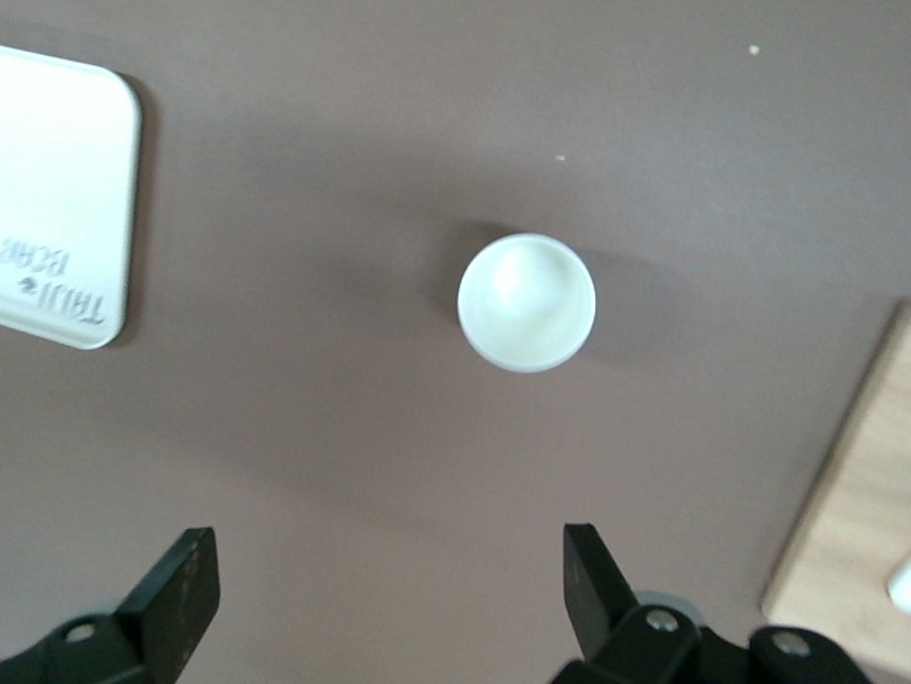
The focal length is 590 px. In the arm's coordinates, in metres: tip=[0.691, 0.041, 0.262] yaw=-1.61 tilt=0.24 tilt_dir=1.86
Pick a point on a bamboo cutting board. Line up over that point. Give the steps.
Bamboo cutting board: at (847, 547)
Spot straight below the gripper: (494, 334)
Offset right in the picture ≈ 0.236 m
Offset up in the picture ≈ -0.134 m
Picture right, in the arm's axes = (cos(yaw), sin(yaw)) = (cos(-1.61), sin(-1.61)) = (-0.039, -0.999)
Picture up, in the arm's axes = (-sin(yaw), cos(yaw)) = (0.999, -0.039)
Move = offset right × picture right + offset up × picture up = 0.236 × (-0.039, -0.999) + (-0.134) × (0.999, -0.039) = (-0.143, -0.231) m
New position = tip + move = (0.691, 0.041) + (-0.143, -0.231) = (0.548, -0.190) m
Distance to move = √((-0.143)² + (-0.231)²) = 0.272 m
Lined up already (within 0.02 m)? 0.272 ≥ 0.02, so no
